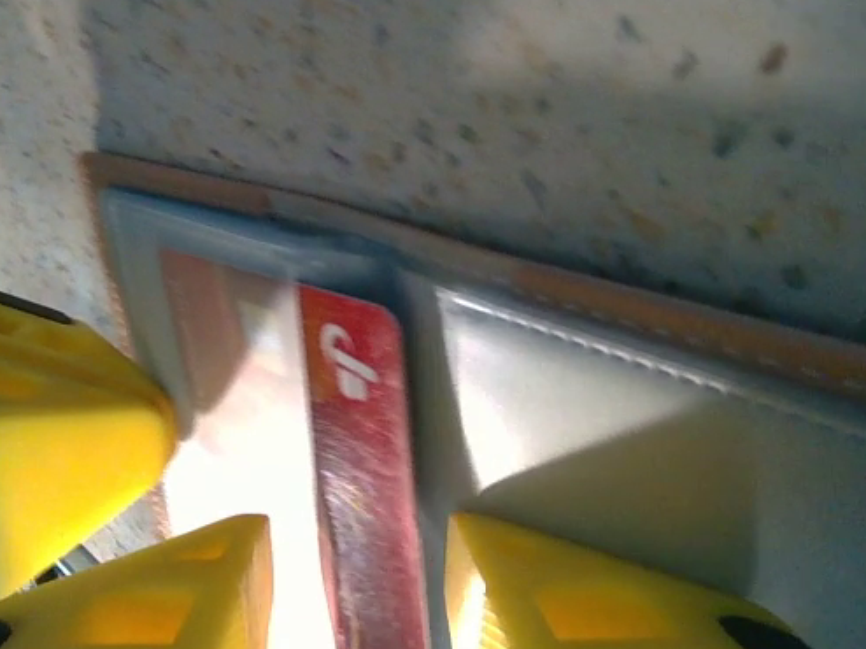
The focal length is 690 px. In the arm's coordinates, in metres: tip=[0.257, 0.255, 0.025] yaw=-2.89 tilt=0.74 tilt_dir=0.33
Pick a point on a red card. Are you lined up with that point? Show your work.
Red card: at (354, 392)
Spot straight below the gripper: (397, 512)
Offset right in the image ≈ -0.008 m
Offset up in the image ≈ 0.018 m
Image right, in the arm's axes = (cos(yaw), sin(yaw)) = (cos(-2.89), sin(-2.89)) = (-0.969, -0.249)
Image up, in the arm's axes = (-sin(yaw), cos(yaw)) = (0.249, -0.969)
Move = offset right · image right + offset up · image up = -0.008 · (-0.969, -0.249) + 0.018 · (0.249, -0.969) = (0.012, -0.015) m
New position = tip + move = (0.257, 0.255) + (0.012, -0.015) = (0.269, 0.240) m
Distance to move = √(0.012² + (-0.015)²) = 0.019 m
Lined up (within 0.02 m)? 0.019 < 0.02, so yes
